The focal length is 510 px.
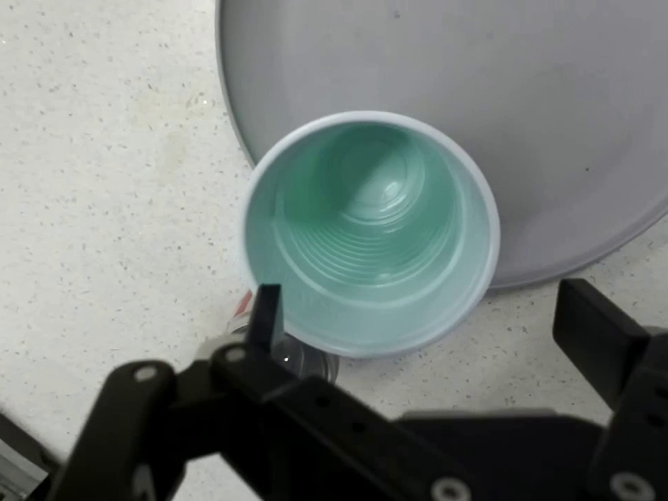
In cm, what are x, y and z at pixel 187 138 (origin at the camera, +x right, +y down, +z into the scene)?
(-8.3, -6.4, 28.8)

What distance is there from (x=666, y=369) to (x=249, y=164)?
0.720ft

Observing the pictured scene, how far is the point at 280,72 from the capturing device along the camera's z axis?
10.53 inches

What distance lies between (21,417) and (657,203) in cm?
44.0

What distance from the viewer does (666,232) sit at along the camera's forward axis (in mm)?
284

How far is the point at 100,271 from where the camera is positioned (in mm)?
324

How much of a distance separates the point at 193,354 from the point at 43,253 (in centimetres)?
11.5

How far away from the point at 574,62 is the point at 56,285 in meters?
0.33

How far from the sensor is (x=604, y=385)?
13.6cm

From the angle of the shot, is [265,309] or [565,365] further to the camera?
[565,365]

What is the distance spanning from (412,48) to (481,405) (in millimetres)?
224

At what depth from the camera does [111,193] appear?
0.30m

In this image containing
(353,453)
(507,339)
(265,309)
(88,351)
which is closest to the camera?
(353,453)

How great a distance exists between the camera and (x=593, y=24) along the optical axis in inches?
9.81

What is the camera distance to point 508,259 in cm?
29.2

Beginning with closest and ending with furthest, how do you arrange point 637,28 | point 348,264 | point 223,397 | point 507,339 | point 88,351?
point 223,397, point 348,264, point 637,28, point 507,339, point 88,351

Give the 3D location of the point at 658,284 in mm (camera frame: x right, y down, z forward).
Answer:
(185, 19, 295)

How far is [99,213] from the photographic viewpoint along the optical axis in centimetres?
30.9

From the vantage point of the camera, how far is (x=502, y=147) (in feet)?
0.90

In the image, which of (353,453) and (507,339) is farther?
(507,339)

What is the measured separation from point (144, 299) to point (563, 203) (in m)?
0.26

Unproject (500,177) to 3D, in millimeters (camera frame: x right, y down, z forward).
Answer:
(90, -40, 278)

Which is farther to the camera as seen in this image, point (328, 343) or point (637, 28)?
point (637, 28)
